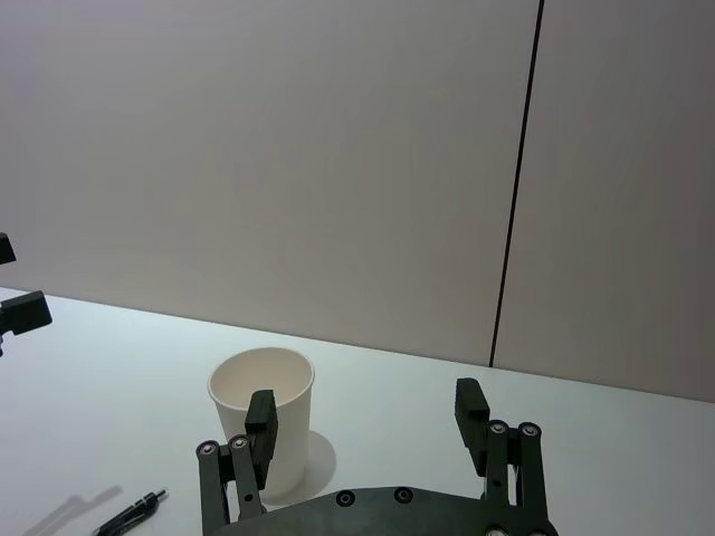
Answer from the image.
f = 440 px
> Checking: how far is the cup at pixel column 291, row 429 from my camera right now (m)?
0.369 m
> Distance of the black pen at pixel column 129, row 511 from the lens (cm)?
39.1 cm
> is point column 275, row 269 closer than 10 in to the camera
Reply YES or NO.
NO
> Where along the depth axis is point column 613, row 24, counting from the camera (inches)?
15.5 in
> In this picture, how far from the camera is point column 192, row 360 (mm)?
604 mm
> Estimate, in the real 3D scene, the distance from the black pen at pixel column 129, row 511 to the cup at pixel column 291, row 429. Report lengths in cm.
17.2 cm
